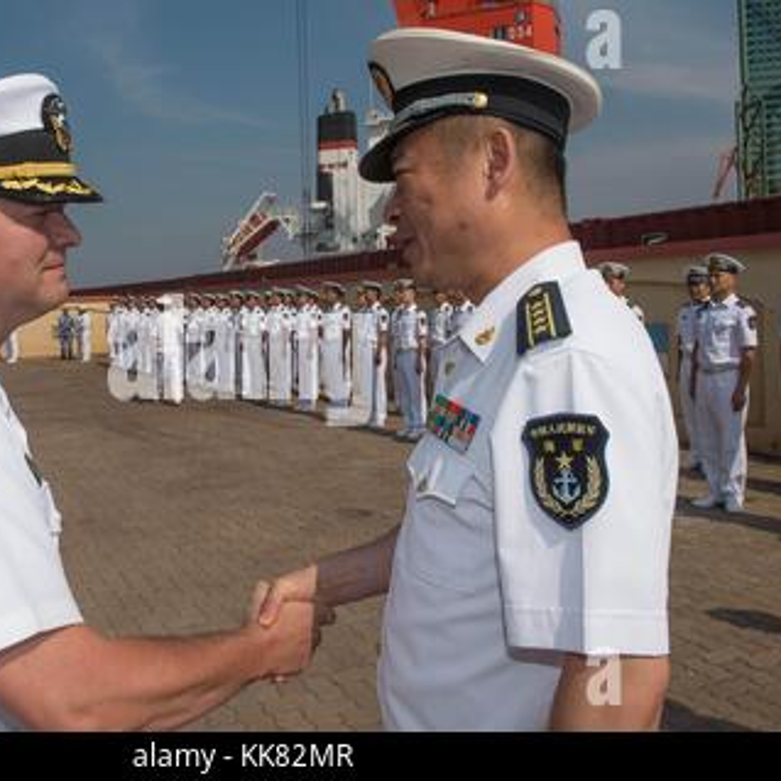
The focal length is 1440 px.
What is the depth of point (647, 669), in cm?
202.0
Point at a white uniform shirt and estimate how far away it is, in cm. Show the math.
Location: (503, 532)
Endpoints: (468, 728), (596, 272)
Size in the image = √((596 − 468)² + (728 − 272)²) = 474 px
Actual size ≈ 71.3 cm
Distance = focal length × actual size / size in the image = 1440 × 71.3 / 474 = 216.6 cm
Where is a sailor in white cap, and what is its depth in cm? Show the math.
Location: (512, 422)
Endpoints: (483, 40), (537, 725)
Size in the image = √((537 − 483)² + (725 − 40)²) = 687 px
Actual size ≈ 108.7 cm
Distance = focal length × actual size / size in the image = 1440 × 108.7 / 687 = 227.8 cm
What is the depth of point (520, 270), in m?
2.34
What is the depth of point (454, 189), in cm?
237.0
